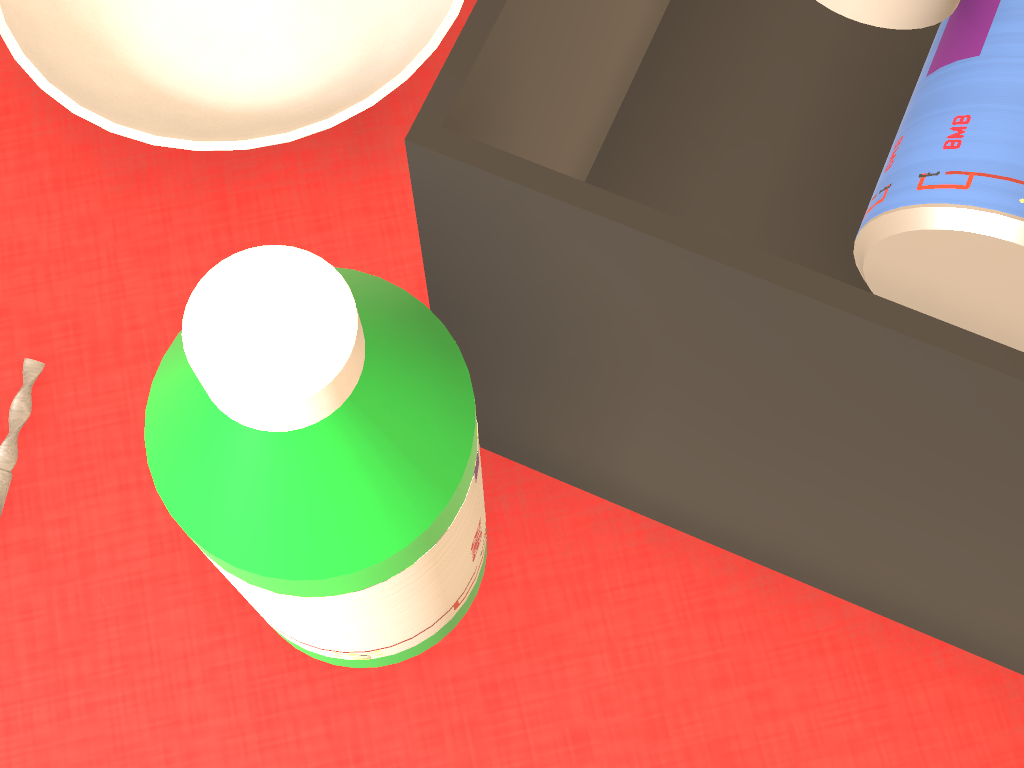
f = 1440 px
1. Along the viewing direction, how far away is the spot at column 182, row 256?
43.0 centimeters
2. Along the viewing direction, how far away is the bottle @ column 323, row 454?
26.2 centimeters
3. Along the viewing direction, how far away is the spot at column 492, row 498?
40.5 centimeters
